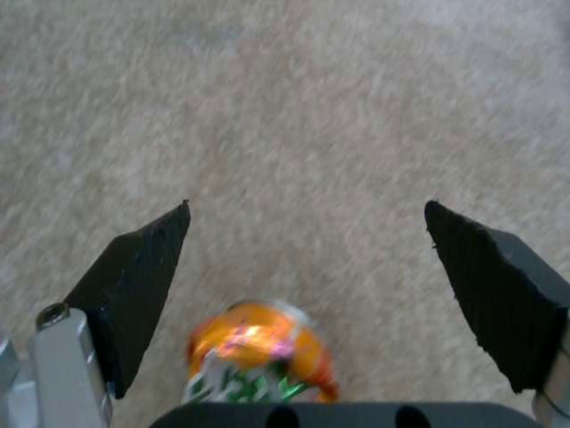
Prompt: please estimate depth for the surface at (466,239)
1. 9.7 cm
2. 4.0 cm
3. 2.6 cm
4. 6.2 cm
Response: 1

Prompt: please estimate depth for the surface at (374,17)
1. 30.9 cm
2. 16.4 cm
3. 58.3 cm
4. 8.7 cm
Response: 1

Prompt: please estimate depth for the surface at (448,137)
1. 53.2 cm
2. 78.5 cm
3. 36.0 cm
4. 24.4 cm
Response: 4

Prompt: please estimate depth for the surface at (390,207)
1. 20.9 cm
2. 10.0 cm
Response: 1

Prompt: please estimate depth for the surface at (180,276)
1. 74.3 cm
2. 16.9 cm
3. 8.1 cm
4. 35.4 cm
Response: 2

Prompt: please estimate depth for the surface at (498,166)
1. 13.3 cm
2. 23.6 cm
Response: 2

